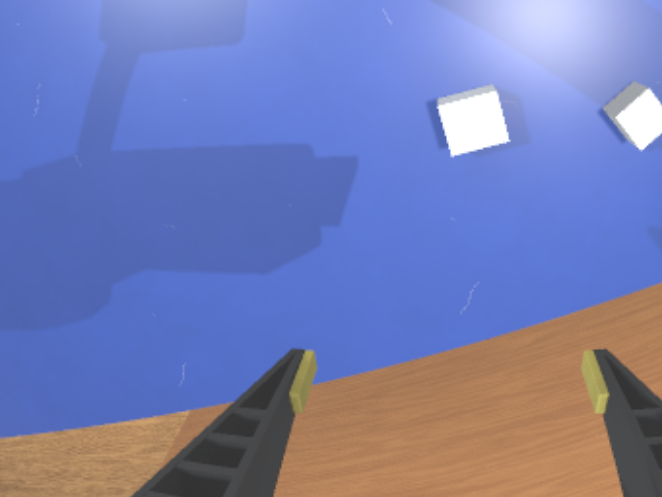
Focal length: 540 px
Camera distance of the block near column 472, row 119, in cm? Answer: 34.2 cm
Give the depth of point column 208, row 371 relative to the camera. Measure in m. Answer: 0.531 m
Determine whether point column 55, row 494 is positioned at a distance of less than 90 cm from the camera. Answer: No
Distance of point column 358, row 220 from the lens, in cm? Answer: 42.7 cm
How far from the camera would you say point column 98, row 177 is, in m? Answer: 0.459 m
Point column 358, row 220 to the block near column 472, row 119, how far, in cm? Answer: 12.8 cm
